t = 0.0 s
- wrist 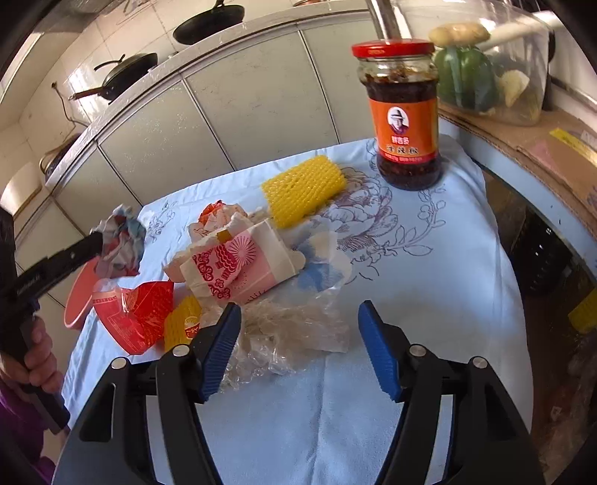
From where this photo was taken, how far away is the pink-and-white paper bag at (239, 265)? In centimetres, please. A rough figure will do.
17 cm.
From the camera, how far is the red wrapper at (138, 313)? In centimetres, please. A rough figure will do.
16 cm.
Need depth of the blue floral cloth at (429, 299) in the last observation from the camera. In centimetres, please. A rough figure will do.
13 cm.
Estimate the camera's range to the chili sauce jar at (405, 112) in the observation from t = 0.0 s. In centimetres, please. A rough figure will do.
14 cm.
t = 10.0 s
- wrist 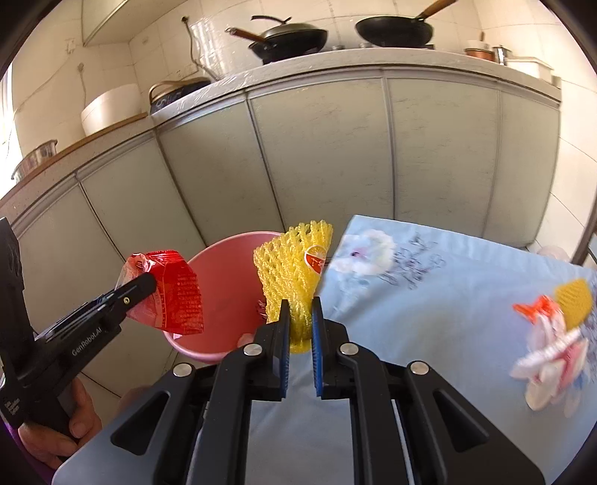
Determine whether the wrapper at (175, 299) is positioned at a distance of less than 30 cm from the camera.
Yes.
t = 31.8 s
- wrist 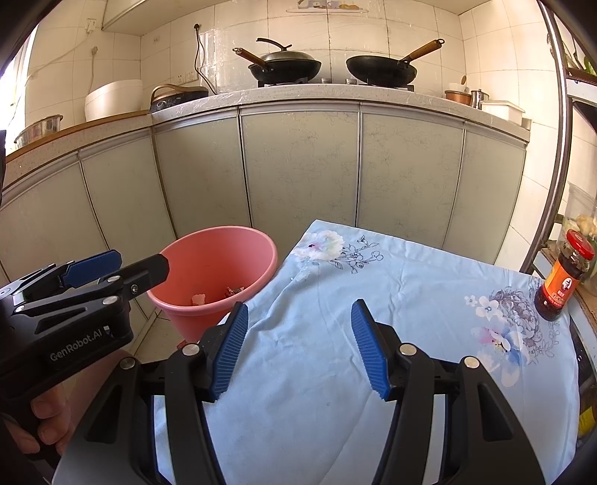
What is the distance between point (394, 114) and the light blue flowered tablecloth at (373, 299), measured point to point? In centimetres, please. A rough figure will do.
63 cm.
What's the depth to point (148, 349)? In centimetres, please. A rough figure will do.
68 cm.
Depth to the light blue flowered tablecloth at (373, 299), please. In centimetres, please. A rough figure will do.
28 cm.
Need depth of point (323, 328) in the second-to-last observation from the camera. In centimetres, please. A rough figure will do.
9 cm.
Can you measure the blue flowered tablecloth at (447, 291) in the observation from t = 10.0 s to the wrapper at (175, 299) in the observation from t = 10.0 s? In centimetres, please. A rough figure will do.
28 cm.
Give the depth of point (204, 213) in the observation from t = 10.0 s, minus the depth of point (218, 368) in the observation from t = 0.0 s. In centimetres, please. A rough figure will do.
79 cm.
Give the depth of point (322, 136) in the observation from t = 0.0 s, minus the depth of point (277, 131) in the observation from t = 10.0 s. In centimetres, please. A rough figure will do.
14 cm.
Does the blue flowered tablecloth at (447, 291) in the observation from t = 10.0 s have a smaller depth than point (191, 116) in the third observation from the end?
Yes.
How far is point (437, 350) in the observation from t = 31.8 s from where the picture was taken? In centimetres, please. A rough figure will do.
20 cm.
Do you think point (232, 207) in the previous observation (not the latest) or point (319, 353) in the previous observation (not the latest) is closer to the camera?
Point (319, 353) in the previous observation (not the latest).
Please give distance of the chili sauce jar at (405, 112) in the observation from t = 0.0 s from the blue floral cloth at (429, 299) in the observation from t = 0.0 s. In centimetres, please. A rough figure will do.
13 cm.
